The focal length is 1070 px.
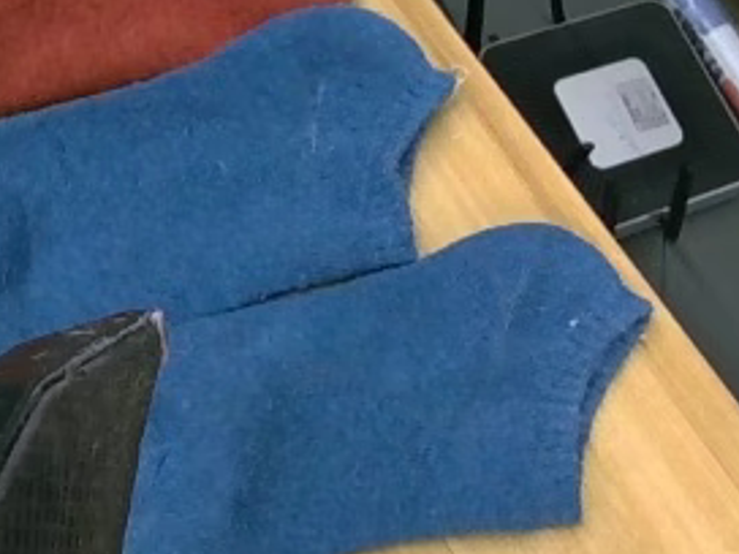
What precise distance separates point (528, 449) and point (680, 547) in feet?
0.174

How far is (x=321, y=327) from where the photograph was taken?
0.309m

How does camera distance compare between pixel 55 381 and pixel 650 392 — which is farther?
pixel 650 392

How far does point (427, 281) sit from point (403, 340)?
0.020 meters

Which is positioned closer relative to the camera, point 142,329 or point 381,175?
point 142,329

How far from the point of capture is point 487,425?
12.03 inches

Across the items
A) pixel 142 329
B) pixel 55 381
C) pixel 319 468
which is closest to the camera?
pixel 55 381

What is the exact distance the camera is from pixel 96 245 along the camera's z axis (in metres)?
0.313

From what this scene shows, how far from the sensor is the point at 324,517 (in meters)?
0.294

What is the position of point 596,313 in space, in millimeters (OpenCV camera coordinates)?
(69, 11, 319)

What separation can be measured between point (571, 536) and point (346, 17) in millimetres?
172

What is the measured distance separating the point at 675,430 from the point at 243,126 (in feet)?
0.526

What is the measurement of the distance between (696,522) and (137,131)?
20.3 centimetres

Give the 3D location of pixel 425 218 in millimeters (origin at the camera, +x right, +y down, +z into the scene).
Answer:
(18, -19, 331)

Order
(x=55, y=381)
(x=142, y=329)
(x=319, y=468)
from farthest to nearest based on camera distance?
(x=319, y=468) > (x=142, y=329) > (x=55, y=381)

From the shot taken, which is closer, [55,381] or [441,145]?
[55,381]

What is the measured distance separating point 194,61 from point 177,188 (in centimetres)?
4.3

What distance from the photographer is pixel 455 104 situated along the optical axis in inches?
13.65

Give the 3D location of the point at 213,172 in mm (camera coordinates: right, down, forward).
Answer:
(-47, -32, 324)

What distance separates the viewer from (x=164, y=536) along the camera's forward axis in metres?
0.284

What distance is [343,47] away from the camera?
1.088 ft

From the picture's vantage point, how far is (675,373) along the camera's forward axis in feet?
1.051

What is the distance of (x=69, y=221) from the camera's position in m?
0.314
